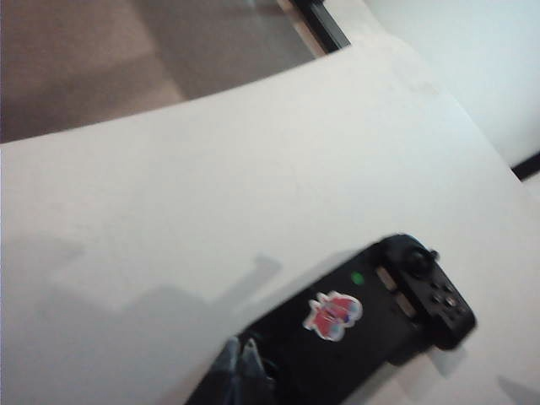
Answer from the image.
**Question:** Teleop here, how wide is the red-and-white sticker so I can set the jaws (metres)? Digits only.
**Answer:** 0.036

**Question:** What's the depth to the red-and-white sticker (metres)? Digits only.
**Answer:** 0.300

